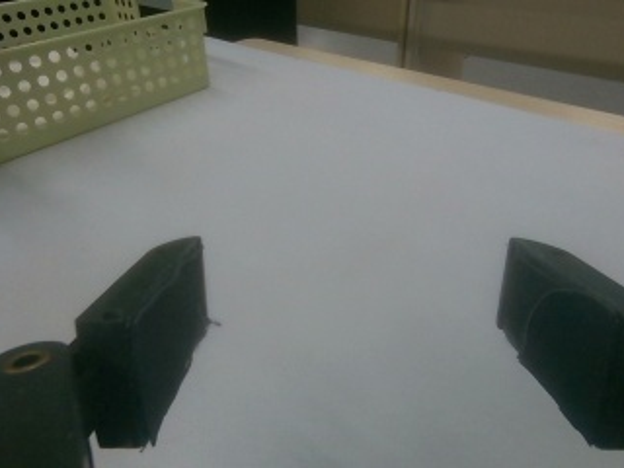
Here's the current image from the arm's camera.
straight-line distance the spot at (283, 147) to the basket at (69, 88): 19.6cm
the basket at (69, 88) depth (from camera): 36.7cm
the spot at (283, 147) z-depth: 35.1cm
farther object (the spot at (188, 443) | the spot at (47, 73)): the spot at (47, 73)
